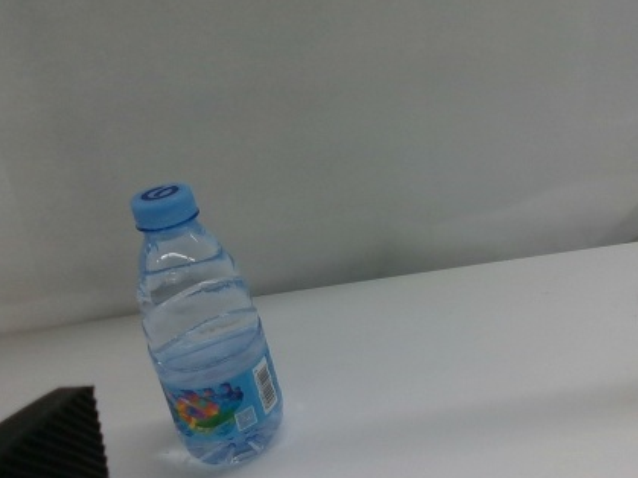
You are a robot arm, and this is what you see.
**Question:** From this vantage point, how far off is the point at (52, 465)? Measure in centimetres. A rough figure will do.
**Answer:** Roughly 10 cm.

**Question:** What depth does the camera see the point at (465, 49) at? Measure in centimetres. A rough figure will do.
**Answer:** Roughly 53 cm.

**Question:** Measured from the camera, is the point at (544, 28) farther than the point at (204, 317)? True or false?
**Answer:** True.

